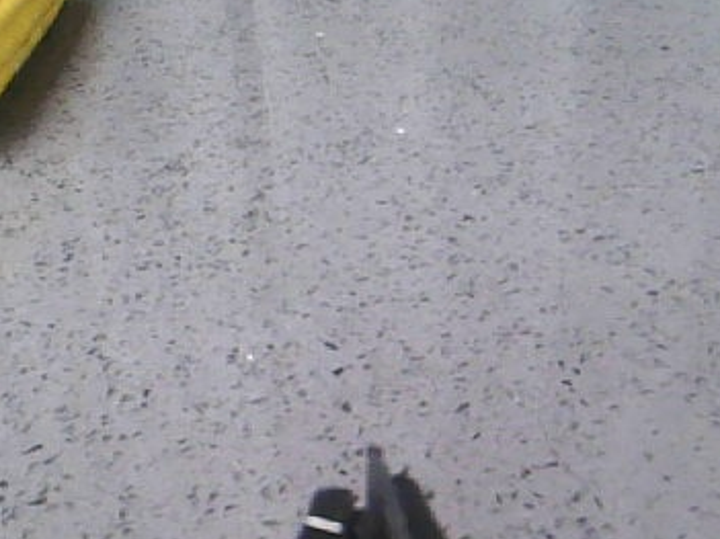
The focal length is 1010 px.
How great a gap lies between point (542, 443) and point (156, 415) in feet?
0.250

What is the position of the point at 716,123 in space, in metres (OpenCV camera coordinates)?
(0.102, -0.042, 0.292)

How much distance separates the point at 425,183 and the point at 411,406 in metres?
0.087

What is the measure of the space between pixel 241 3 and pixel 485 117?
5.25 inches

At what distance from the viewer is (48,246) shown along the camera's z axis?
0.833 feet

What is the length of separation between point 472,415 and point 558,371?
22 mm

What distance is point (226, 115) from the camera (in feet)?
1.018

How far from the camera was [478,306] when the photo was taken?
0.745 feet

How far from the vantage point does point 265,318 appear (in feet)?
0.741

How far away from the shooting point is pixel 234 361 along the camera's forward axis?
8.45 inches

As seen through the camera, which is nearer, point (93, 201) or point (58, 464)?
point (58, 464)

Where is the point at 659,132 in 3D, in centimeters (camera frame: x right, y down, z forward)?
(8.5, -3.9, 29.0)

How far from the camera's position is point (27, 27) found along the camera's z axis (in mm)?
319

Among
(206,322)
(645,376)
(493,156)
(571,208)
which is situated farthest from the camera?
(493,156)

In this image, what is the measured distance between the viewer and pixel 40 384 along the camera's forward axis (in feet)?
0.694

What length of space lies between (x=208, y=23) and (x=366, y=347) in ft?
0.649

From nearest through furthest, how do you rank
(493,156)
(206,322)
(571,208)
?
(206,322) < (571,208) < (493,156)

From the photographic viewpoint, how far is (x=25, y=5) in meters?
0.320

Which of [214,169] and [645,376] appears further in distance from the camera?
[214,169]

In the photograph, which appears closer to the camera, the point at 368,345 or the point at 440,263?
the point at 368,345

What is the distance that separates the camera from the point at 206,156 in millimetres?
290

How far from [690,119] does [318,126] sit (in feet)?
0.355

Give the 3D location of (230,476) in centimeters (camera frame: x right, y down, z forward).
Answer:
(-2.4, 3.9, 18.8)
